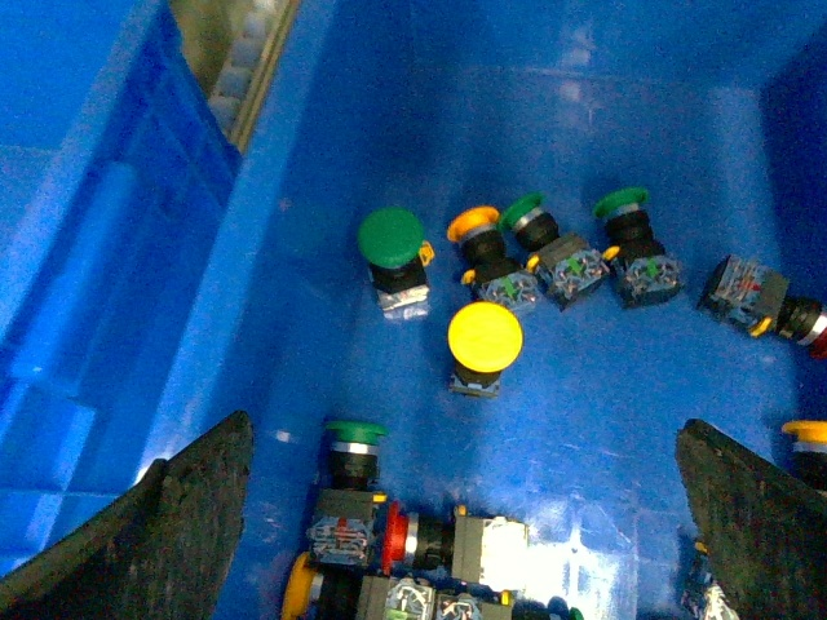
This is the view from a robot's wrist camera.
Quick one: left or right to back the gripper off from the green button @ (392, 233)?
Right.

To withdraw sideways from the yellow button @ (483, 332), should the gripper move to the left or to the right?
Left.

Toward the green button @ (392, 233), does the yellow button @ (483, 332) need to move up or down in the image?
Up.

